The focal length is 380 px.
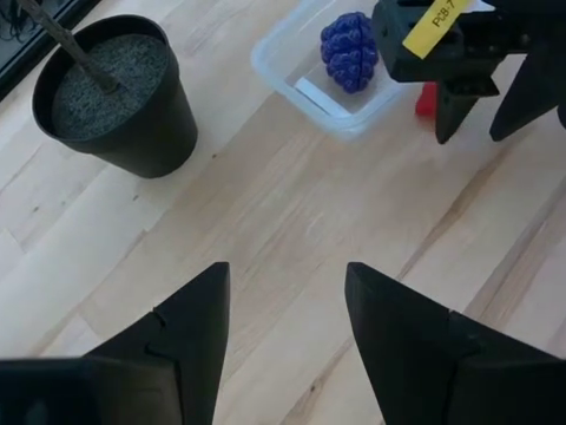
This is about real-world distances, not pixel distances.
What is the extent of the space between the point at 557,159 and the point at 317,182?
17.2 cm

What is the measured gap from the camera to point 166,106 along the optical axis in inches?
11.25

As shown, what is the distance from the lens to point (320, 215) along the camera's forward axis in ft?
1.01

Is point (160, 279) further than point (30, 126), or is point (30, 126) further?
point (30, 126)

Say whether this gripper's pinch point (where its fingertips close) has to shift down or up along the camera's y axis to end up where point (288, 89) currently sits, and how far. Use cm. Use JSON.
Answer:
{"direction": "up", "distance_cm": 11.5}

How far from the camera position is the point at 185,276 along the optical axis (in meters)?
0.31

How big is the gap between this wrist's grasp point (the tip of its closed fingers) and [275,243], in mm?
197

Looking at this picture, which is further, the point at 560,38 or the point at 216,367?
the point at 560,38

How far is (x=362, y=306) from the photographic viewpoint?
9.3 cm

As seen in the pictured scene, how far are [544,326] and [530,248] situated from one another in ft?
0.17

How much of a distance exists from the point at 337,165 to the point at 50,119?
23.7 cm

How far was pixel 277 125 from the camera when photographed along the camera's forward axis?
1.138 ft

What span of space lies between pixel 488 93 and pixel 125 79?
25.4 centimetres

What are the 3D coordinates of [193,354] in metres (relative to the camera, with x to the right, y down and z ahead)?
(-0.016, 0.025, 0.066)

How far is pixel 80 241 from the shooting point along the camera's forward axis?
0.34 m

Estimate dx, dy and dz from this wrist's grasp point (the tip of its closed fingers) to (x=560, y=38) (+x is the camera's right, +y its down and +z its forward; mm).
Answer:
(130, -103, 81)

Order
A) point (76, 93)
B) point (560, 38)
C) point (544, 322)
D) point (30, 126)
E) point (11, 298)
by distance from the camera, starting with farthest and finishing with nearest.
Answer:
point (30, 126), point (11, 298), point (76, 93), point (544, 322), point (560, 38)

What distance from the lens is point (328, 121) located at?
0.34 metres

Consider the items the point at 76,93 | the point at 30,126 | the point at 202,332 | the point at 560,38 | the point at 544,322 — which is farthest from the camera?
the point at 30,126

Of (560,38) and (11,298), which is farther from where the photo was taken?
(11,298)

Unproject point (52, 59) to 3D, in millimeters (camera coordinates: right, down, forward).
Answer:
(-191, -127, 302)

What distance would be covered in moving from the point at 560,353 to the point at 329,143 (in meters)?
0.21

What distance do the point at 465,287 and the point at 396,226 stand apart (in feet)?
0.20

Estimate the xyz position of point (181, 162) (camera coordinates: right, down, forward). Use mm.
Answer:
(-95, -46, 347)

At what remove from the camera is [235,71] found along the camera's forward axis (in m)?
0.38

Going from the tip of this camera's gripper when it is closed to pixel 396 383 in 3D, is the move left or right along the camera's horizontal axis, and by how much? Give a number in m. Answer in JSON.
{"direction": "right", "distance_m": 0.021}

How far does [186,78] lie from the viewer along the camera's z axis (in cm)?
39.1
